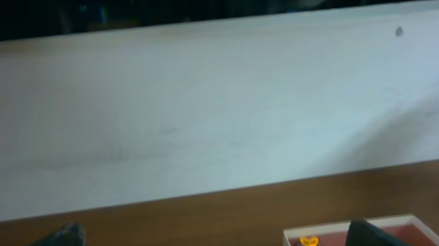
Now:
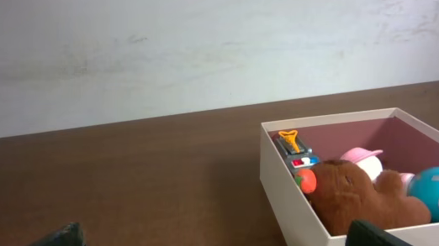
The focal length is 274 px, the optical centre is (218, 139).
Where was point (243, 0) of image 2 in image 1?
[265, 94]
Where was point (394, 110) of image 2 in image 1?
[411, 218]
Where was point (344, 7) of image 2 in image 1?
[359, 95]
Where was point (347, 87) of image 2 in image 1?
[367, 164]
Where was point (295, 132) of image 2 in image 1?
[316, 240]
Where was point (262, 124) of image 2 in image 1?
[284, 231]
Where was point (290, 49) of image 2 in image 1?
[309, 133]
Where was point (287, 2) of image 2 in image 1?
[305, 94]
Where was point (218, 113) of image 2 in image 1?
[242, 192]
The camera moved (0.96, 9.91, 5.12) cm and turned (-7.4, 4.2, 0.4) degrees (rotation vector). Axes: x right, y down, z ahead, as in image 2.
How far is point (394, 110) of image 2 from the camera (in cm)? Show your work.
Same point in image 1: (411, 218)
Lens distortion: small
Corrected for the turn = (411, 218) rotated by (7.4, -4.2, -0.4) degrees = (378, 177)
Shift in y = 177 - 110 = 67 px
Pixels from centre = 177 - 139 = 38 px
Depth = (focal length * move down - pixels from centre * move ahead) / shift = (274 * 9.91 - 38 * 5.12) / 67 = (2715.34 - 194.56) / 67 = 2520.78 / 67 = 37.6 cm
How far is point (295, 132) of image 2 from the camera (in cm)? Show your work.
Same point in image 1: (316, 240)
Lens distortion: small
Corrected for the turn = (316, 240) rotated by (7.4, -4.2, -0.4) degrees = (291, 199)
Shift in y = 199 - 132 = 67 px
Pixels from centre = 199 - 139 = 60 px
Depth = (focal length * move down - pixels from centre * move ahead) / shift = (274 * 9.91 - 60 * 5.12) / 67 = (2715.34 - 307.2) / 67 = 2408.14 / 67 = 35.9 cm
